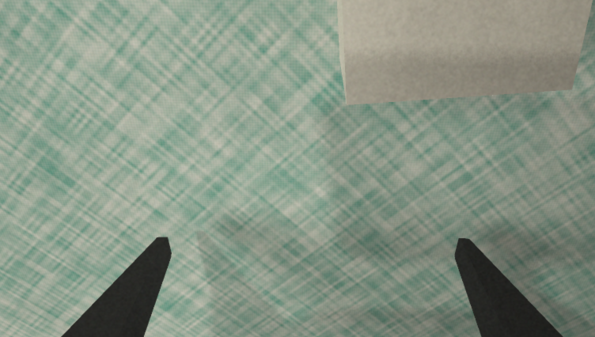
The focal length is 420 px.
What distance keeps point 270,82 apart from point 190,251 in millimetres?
57

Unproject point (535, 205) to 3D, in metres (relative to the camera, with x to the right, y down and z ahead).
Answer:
(0.063, 0.010, 0.110)

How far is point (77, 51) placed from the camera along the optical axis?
0.312ft

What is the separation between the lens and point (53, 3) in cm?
9.0

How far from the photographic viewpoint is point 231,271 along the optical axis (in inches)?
4.98

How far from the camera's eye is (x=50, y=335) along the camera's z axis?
14.5 cm

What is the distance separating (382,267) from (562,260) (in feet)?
0.166

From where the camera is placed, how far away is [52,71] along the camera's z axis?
98 mm

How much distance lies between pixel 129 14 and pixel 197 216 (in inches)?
2.11

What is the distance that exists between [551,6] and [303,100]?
5.3cm

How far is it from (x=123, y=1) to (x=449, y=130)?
7.8 centimetres

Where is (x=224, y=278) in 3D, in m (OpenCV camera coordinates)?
(-0.022, 0.033, 0.128)

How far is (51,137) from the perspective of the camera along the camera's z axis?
0.349ft

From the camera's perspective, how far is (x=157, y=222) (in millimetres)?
118

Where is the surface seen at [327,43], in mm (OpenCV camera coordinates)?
(7, -27, 92)

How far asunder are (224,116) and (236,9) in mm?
25

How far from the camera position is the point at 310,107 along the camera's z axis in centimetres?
9.9

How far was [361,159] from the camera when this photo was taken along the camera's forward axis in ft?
0.346
